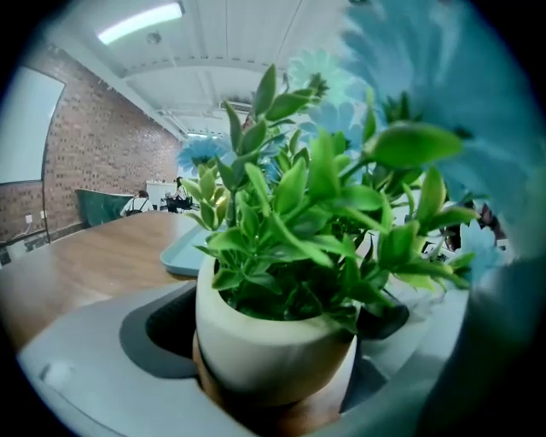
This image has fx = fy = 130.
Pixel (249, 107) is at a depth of 221 cm.
